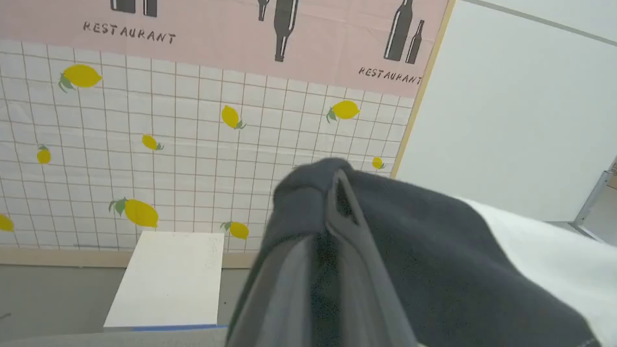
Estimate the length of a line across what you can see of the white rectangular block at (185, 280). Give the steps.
Physical size: about 22.4 cm
Endpoints: (122, 279), (220, 282)
Size in the image = sqrt((220 - 122)^2 + (282 - 279)^2) = 98 px
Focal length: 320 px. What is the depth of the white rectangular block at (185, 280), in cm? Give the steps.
Depth = focal length * physical size / size in the image = 320 * 22.4 / 98 = 73.1 cm
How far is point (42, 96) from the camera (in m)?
0.670
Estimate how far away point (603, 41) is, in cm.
109.7
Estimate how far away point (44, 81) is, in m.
0.656
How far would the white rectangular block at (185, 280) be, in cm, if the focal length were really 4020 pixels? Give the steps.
Depth = focal length * physical size / size in the image = 4020 * 22.4 / 98 = 918.9 cm
